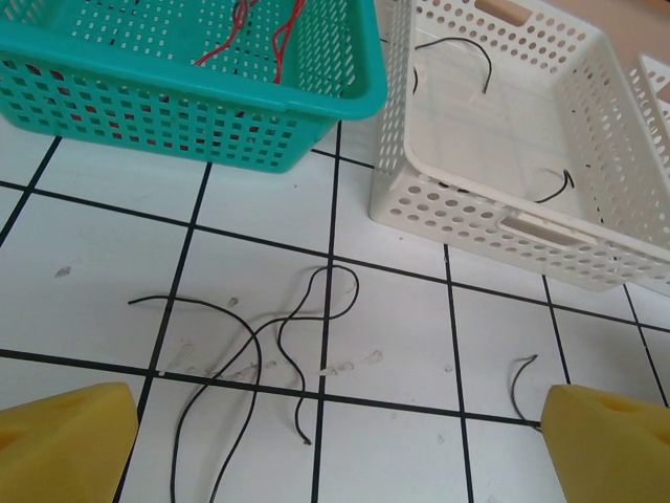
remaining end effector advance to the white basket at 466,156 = 34.4 centimetres
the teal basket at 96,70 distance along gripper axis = 14.1 centimetres
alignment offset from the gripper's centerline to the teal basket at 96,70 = 11.3 centimetres left, 6.4 centimetres up
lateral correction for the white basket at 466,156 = right
